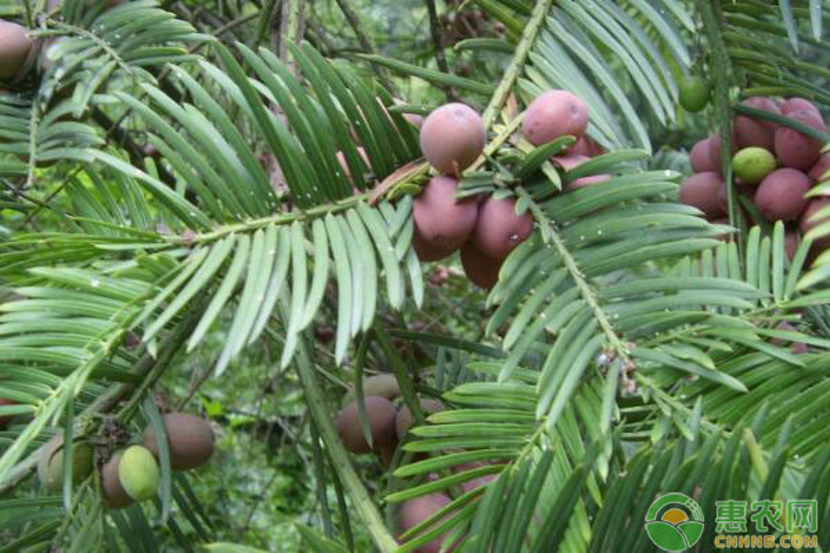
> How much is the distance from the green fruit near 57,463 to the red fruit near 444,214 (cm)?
16.2 centimeters.
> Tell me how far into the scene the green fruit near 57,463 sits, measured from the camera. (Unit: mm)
467 millimeters.
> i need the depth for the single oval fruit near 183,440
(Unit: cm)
50.4 centimeters.
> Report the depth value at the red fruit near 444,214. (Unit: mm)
400 millimeters.
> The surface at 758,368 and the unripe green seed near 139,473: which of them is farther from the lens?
The unripe green seed near 139,473.
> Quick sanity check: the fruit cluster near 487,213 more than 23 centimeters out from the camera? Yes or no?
Yes.
